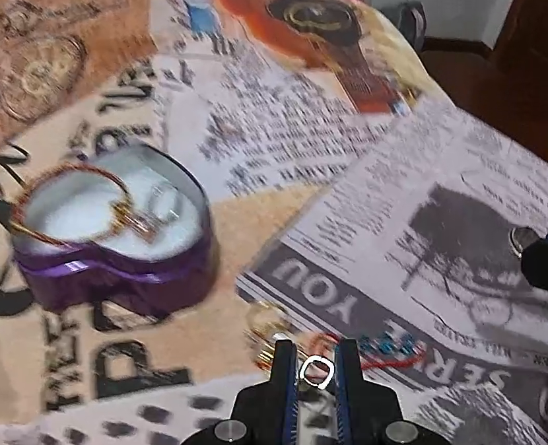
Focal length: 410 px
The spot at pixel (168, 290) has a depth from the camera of 16.9 cm.
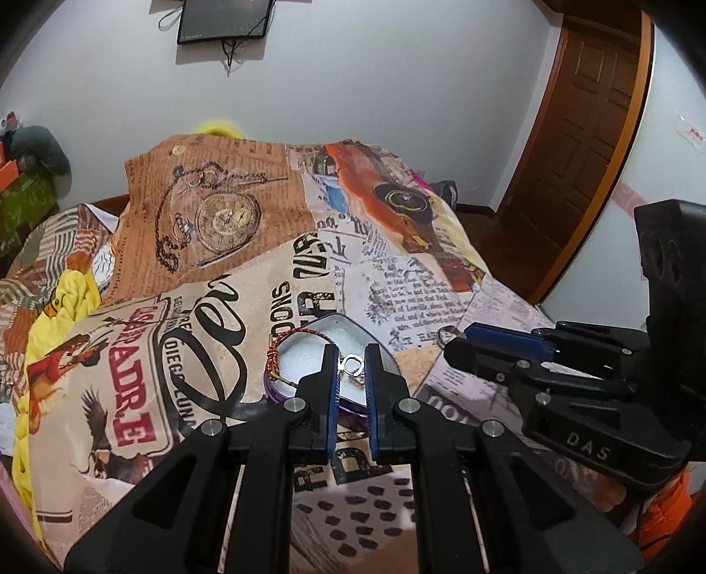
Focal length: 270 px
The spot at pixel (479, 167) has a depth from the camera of 174.1 cm.
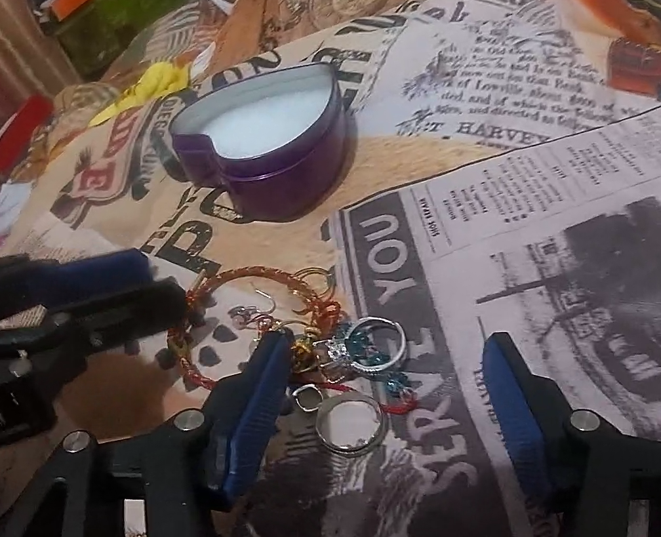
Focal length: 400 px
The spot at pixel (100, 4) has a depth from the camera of 108.4 cm.
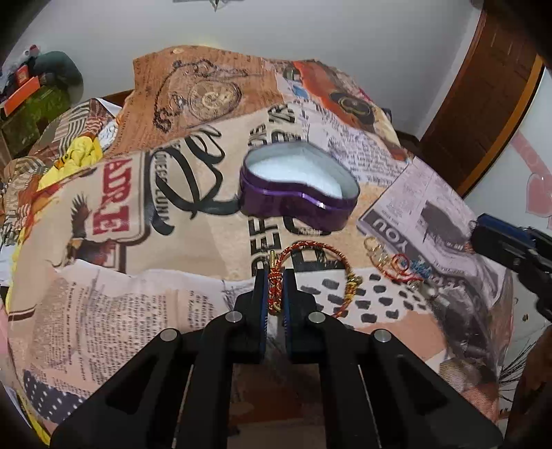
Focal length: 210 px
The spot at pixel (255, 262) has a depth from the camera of 14.6 cm.
